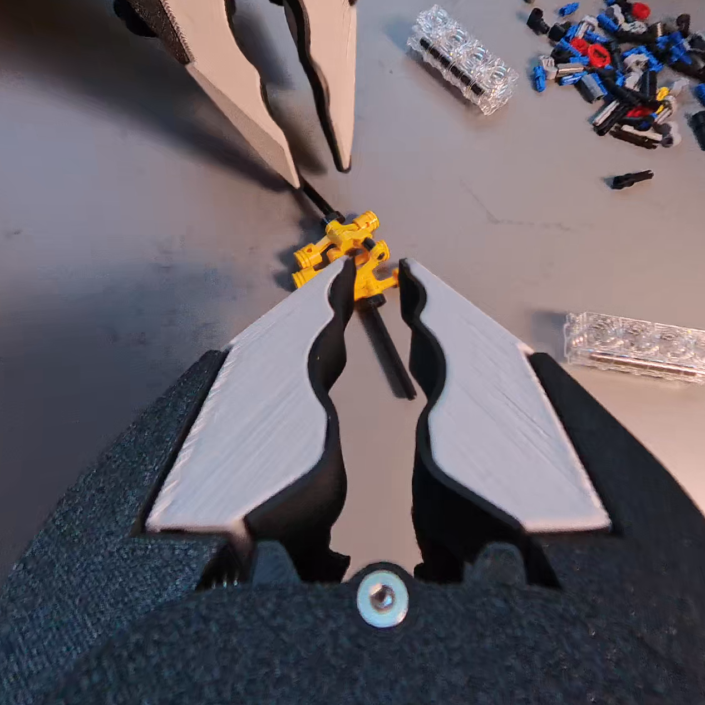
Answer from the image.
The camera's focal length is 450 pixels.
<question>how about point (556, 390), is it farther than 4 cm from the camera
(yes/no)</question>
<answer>yes</answer>
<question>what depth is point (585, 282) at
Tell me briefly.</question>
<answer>Maybe 21.3 cm.</answer>
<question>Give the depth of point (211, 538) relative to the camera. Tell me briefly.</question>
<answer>Approximately 6.7 cm.</answer>
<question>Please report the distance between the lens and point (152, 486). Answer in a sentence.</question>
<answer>It's about 7.3 cm away.</answer>
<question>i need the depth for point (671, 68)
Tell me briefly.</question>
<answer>Looks like 25.4 cm.</answer>
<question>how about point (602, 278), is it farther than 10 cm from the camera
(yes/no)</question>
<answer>yes</answer>
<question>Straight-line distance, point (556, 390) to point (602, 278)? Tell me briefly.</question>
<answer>Roughly 16.1 cm.</answer>
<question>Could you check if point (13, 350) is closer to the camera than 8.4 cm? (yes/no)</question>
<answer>no</answer>
